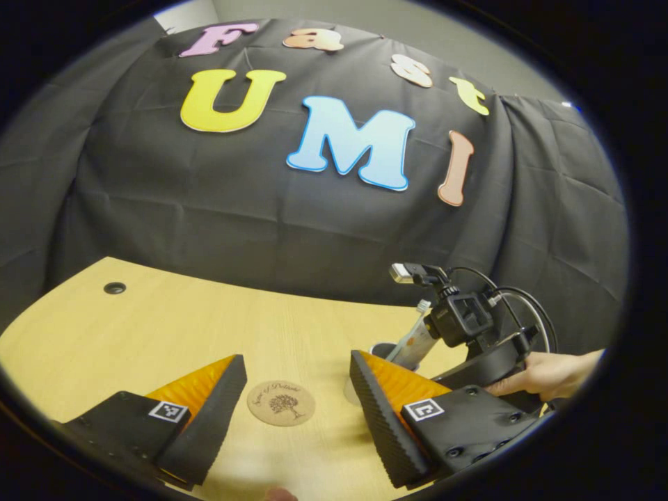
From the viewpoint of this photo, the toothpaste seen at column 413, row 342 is 27 centimetres away.
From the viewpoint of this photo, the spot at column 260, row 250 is 68 centimetres away.
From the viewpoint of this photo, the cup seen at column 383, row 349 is 34 centimetres away.
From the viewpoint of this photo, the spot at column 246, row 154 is 59 centimetres away.
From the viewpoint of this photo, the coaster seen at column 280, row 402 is 25 centimetres away.
